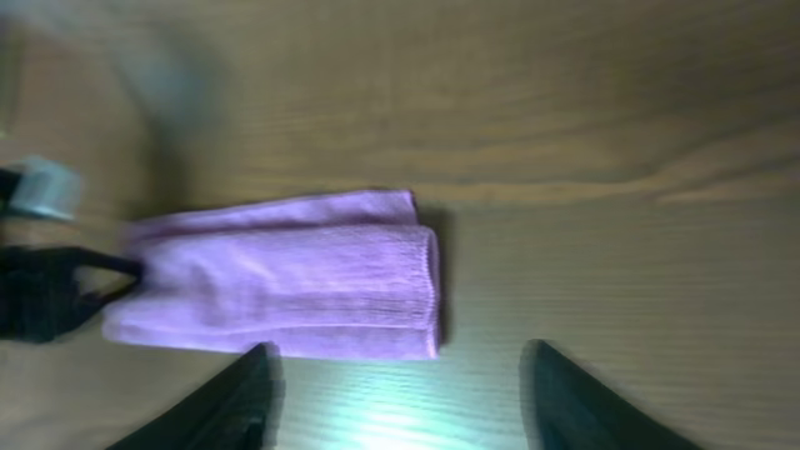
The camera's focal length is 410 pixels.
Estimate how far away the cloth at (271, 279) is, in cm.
33.9
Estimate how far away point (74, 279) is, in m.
0.290
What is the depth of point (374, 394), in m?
0.298
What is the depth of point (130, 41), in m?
0.417
